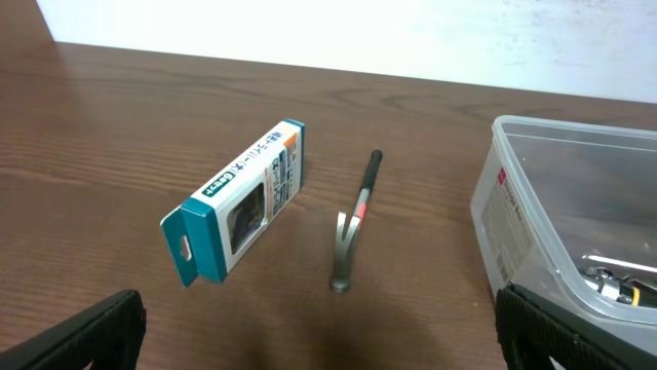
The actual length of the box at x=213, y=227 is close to 144 millimetres.
